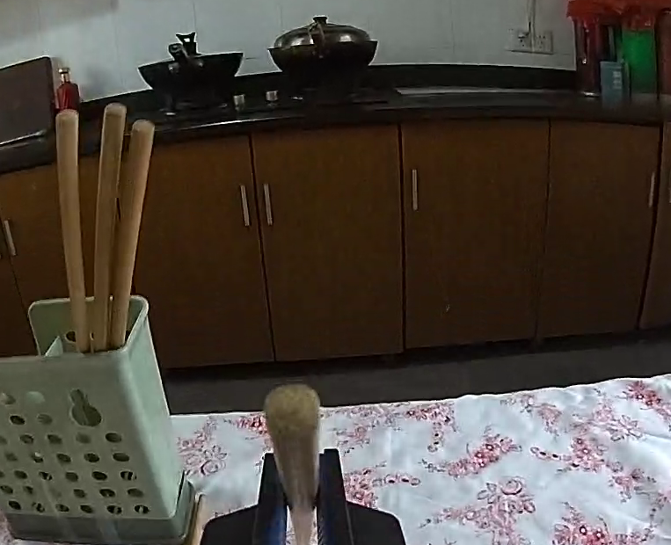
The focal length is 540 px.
Question: What's the camera depth reading for the pale green perforated holder located at (75,439)?
Answer: 25 cm

Question: What's the length of the vector from the pale green perforated holder located at (75,439) to point (492,422)?
Answer: 29 cm

Question: What's the distance to point (309,215) from the camera position?
Answer: 141 cm

Question: Point (22,227) is how far from the camera?
Answer: 135 cm

Question: In this picture, how far from the camera is point (660,164)?
Answer: 138 cm

